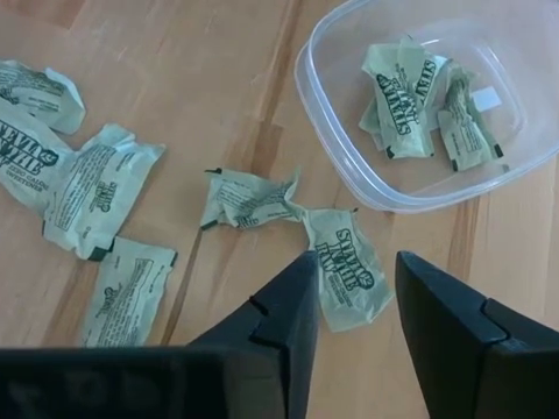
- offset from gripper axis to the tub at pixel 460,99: 0.06 meters right, 0.04 meters up
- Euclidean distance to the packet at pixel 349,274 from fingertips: 0.06 meters
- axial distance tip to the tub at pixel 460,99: 0.11 meters
